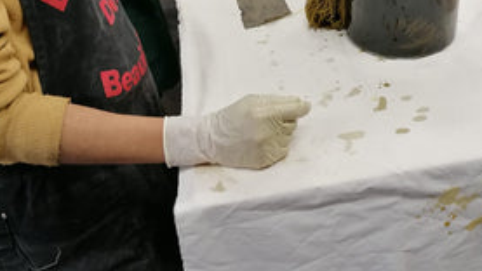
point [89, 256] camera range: 107.9 centimeters
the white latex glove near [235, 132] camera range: 91.4 centimeters
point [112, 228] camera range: 108.9 centimeters
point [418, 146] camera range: 95.0 centimeters
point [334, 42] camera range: 113.8 centimeters
